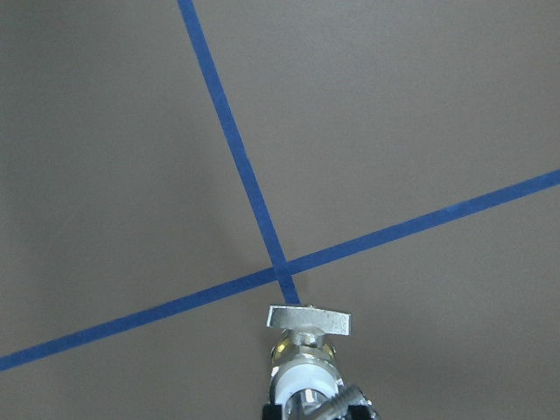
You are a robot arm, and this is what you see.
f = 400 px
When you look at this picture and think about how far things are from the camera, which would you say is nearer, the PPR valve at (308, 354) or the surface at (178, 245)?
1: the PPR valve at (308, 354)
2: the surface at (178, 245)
1
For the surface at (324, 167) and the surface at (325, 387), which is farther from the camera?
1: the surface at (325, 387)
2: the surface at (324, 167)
2
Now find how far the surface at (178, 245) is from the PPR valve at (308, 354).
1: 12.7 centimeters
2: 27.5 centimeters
1
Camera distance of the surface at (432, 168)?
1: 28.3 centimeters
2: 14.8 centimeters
1
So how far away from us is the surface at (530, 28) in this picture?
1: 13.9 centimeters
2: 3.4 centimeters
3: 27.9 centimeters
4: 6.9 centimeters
3
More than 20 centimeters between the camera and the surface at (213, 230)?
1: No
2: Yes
2
